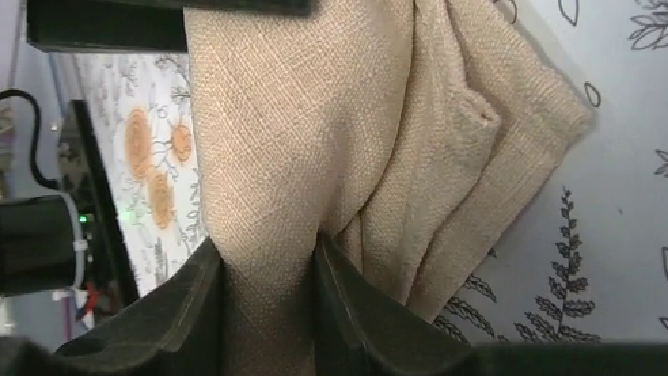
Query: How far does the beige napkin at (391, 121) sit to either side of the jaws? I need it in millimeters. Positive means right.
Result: 28
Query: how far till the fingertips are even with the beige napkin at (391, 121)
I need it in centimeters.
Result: 0.8
